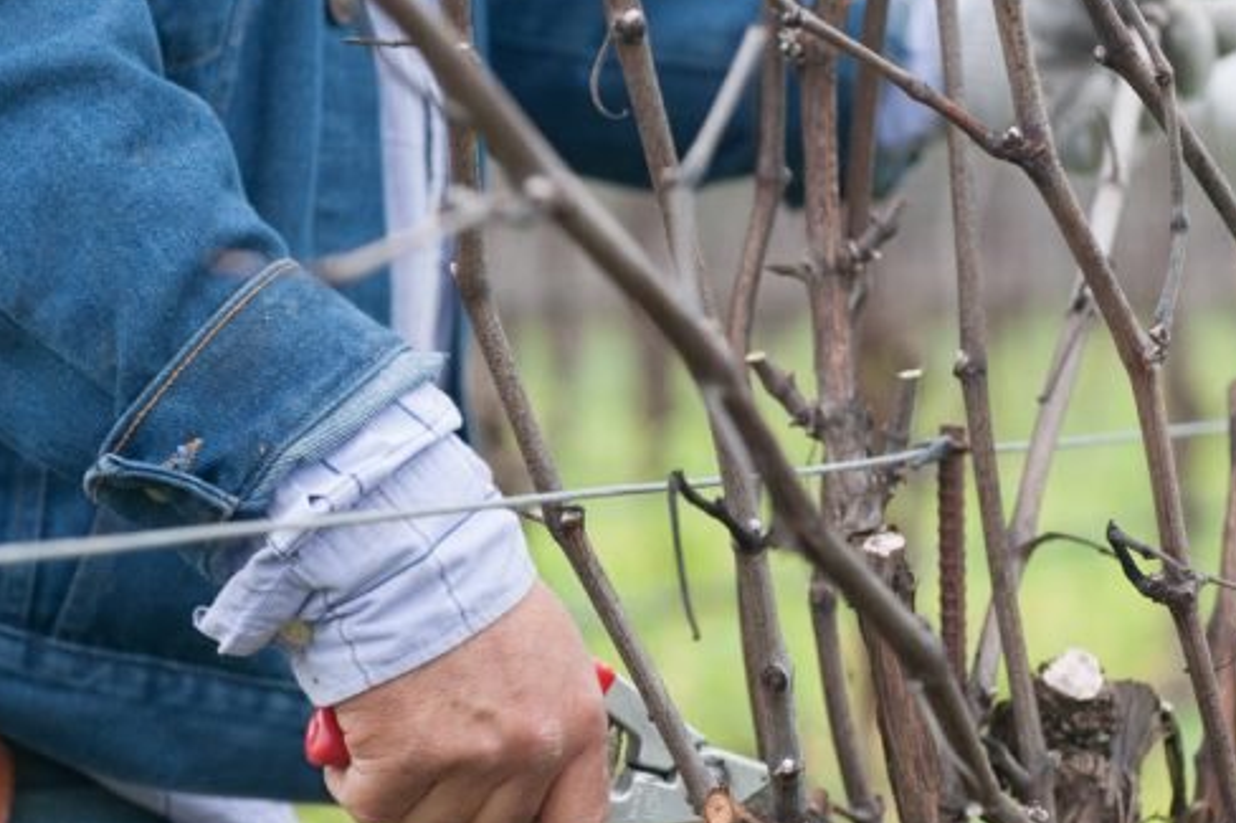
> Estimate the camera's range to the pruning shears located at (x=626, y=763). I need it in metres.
Estimated at 1.369 metres.
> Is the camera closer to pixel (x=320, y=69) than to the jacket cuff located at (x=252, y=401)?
no
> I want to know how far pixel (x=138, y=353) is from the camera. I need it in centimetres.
Somewhere near 124.3 centimetres.
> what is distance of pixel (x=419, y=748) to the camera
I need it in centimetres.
It's about 126.3 centimetres away.
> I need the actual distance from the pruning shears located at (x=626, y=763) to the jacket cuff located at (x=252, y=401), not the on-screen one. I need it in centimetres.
I'd say 22.0 centimetres.
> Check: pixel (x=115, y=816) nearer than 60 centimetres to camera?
no
